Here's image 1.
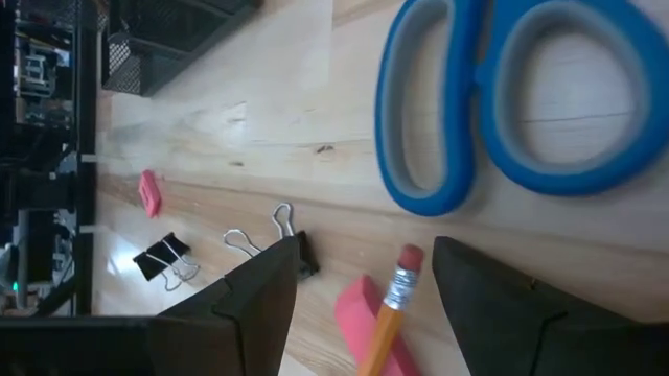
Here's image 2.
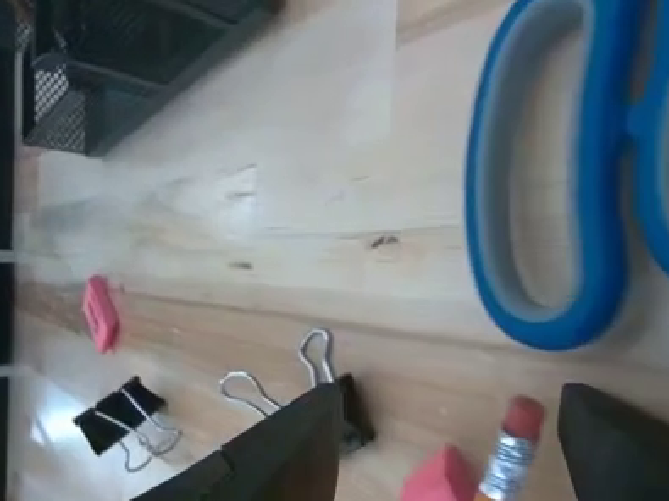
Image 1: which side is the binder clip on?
left

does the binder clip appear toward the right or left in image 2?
left

